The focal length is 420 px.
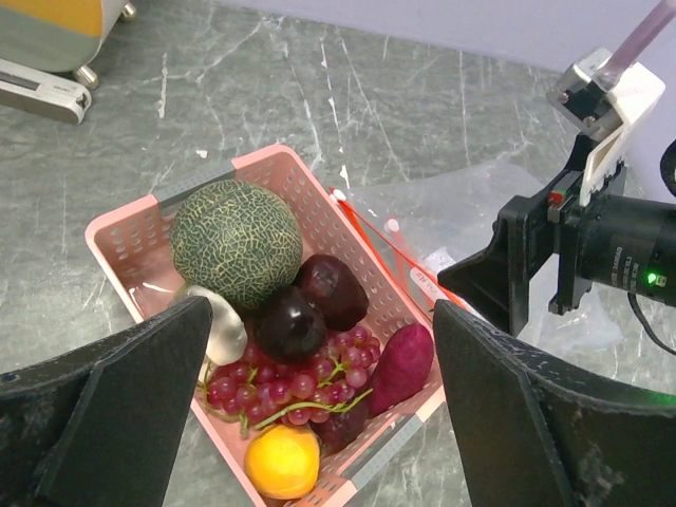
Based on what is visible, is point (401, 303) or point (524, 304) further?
point (401, 303)

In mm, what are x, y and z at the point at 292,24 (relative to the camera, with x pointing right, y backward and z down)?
(-68, -625, -353)

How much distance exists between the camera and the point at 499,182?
636 mm

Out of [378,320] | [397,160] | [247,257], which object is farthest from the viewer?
[397,160]

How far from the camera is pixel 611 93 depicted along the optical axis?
0.687 feet

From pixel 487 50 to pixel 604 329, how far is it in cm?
52.8

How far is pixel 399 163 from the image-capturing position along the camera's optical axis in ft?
1.913

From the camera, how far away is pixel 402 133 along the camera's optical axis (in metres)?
0.609

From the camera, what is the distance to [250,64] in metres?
0.566

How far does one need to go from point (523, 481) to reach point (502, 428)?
0.011 metres

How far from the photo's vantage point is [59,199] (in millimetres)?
411

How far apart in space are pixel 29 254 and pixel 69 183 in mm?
83

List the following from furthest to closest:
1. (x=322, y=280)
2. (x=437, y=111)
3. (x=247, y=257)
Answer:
(x=437, y=111), (x=322, y=280), (x=247, y=257)

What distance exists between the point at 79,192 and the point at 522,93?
732mm

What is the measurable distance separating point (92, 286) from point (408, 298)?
0.989 feet

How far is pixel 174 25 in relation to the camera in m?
0.549

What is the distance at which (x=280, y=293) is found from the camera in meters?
0.353

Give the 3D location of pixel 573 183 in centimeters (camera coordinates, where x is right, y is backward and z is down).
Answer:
(13.7, -23.9, -4.3)

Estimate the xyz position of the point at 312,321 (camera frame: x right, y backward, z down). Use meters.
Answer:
(-0.020, -0.340, 0.054)

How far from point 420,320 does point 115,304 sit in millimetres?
290

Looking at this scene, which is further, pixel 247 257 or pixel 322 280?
pixel 322 280

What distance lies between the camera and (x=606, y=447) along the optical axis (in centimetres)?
5.9

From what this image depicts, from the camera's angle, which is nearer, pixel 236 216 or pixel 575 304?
pixel 575 304
